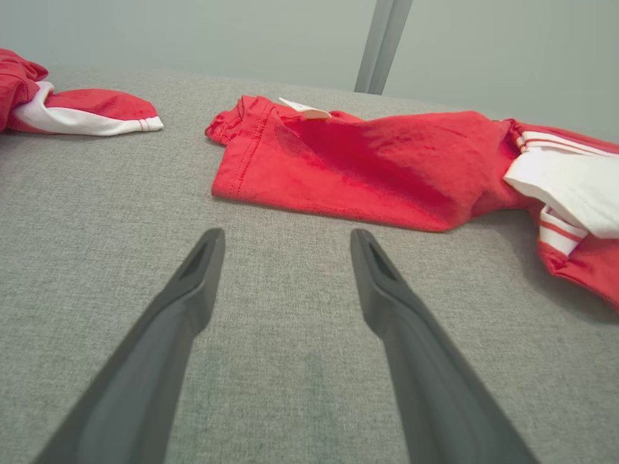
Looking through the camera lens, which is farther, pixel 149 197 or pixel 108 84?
pixel 108 84

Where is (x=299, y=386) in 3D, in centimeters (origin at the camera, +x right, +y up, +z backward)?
(-0.4, -6.5, -13.5)

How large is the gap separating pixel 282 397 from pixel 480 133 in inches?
7.66

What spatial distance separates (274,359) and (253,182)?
109mm

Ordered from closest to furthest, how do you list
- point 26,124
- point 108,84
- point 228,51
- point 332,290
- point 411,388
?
point 411,388, point 332,290, point 26,124, point 108,84, point 228,51

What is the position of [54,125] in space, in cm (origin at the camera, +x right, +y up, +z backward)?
(-18.1, 7.6, -20.3)

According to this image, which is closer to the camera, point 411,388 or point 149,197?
point 411,388

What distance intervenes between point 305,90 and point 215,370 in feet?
1.02

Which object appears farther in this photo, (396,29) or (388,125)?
(396,29)

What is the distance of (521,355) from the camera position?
0.16m

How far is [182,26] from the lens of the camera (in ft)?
1.83

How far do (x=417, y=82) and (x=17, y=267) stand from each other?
762mm

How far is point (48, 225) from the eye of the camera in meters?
0.16

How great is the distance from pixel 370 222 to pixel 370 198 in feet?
0.06

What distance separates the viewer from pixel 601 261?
7.20 inches

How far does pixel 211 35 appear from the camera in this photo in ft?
1.90

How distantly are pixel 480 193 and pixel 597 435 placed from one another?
0.13 m

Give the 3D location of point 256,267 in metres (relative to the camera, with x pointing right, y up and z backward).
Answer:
(-0.028, -0.019, -0.168)

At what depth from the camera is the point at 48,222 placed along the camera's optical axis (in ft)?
0.53

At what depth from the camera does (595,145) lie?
23.5cm

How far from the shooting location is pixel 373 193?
0.21 meters

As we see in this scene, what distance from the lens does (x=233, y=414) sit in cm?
12.4

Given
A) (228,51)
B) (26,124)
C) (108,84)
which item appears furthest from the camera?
(228,51)
